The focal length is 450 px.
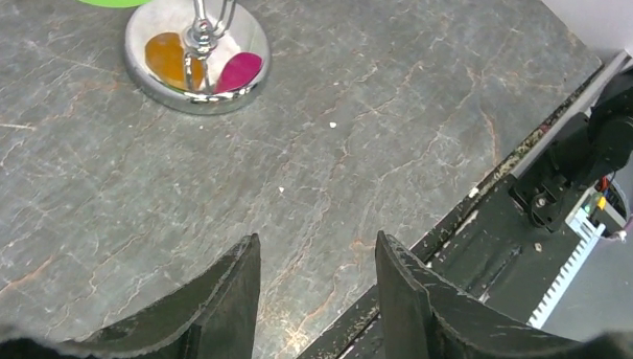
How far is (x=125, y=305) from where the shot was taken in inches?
13.82

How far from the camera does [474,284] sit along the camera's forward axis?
45.0cm

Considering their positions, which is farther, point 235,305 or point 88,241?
point 88,241

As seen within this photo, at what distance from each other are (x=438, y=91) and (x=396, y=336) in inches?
19.16

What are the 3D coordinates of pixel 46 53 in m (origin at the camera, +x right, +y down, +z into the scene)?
(-0.248, -0.115, 0.420)

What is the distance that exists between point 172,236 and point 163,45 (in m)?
0.185

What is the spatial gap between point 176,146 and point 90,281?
137 millimetres

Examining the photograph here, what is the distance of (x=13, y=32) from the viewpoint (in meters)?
0.420

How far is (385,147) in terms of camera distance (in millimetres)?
492

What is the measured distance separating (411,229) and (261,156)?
16.6 centimetres

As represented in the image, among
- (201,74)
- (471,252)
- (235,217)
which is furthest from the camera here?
(471,252)

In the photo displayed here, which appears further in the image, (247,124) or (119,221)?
(247,124)

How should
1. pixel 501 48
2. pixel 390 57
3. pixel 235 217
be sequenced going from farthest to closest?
pixel 501 48
pixel 390 57
pixel 235 217

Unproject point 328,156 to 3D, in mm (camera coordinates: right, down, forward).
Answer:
(12, -23, 465)

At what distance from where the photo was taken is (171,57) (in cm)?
43.4

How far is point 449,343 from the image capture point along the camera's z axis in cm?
6.7

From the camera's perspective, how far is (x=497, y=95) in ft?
1.910

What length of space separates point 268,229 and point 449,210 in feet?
0.652

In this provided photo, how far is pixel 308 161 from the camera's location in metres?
0.455

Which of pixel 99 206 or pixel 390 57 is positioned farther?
pixel 390 57

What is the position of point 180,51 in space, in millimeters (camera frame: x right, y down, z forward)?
(-131, -122, 438)

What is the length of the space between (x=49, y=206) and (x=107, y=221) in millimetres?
45

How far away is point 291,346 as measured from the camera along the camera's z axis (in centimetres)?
37.4
